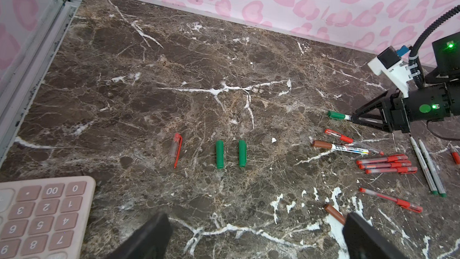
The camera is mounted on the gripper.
* **the pink calculator lateral offset from jaws (inches; positive means right):** -9
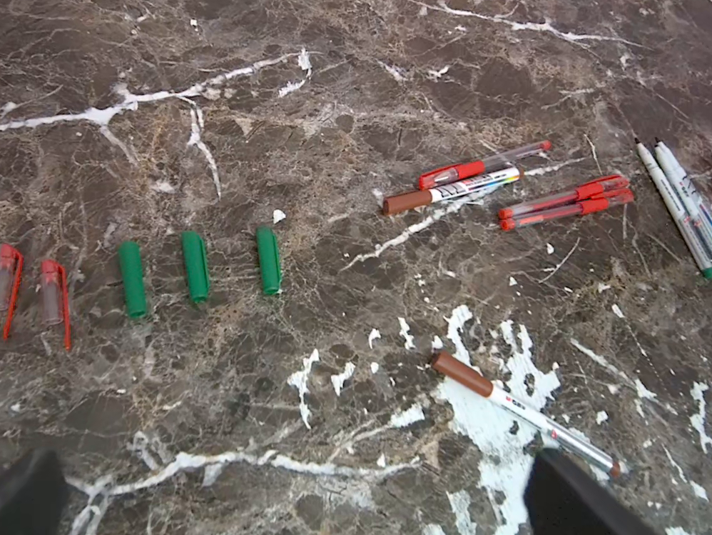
* **the red pen located at <466, 169> lateral offset from jaws (inches; count right as positive):** 6
